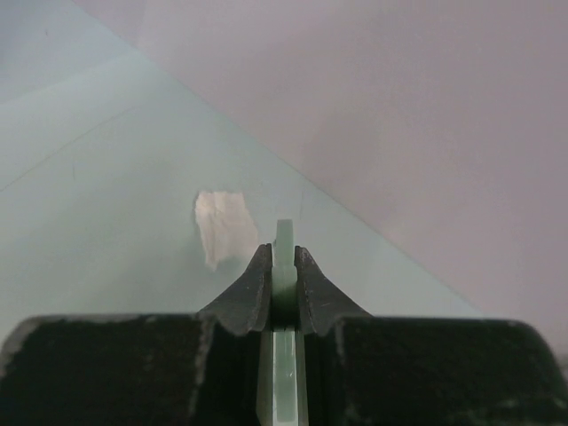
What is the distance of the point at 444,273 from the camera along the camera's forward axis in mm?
517

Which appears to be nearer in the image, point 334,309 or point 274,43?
point 334,309

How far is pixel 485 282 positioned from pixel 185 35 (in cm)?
53.3

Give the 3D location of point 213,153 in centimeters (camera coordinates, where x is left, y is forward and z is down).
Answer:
(9.7, 45.2, -8.0)

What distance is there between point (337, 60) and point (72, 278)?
13.61 inches

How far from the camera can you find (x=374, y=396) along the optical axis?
3.3cm

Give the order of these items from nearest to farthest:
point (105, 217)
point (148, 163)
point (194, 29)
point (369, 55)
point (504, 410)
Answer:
point (504, 410)
point (105, 217)
point (369, 55)
point (148, 163)
point (194, 29)

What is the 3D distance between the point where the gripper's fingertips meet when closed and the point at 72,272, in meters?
0.25

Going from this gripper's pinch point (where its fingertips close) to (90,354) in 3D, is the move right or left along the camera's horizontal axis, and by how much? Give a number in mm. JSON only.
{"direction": "left", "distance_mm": 18}

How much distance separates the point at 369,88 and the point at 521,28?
0.14m

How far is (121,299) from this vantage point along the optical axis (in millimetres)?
313

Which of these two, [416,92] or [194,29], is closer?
[416,92]

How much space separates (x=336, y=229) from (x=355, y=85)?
0.19m

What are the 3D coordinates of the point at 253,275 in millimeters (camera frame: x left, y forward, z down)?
(11, 108, 19)

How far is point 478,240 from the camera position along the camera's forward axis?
45.7 centimetres

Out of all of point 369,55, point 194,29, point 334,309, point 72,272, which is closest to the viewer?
point 334,309

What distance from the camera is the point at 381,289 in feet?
1.51

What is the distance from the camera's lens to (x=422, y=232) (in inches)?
19.10

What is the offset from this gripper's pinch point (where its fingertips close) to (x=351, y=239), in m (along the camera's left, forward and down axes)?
(-0.089, 0.336, 0.016)

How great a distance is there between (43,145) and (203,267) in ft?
0.69

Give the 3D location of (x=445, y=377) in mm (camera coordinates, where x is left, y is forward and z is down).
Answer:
(-14, 31, 15)

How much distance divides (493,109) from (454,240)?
0.615 ft

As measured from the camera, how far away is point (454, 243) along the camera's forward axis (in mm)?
475

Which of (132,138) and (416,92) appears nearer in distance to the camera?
(416,92)

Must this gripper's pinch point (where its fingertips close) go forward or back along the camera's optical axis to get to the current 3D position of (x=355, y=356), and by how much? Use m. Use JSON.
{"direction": "back", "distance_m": 0.112}

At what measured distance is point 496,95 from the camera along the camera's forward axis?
0.34 meters

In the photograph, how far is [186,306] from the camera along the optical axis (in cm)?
33.7
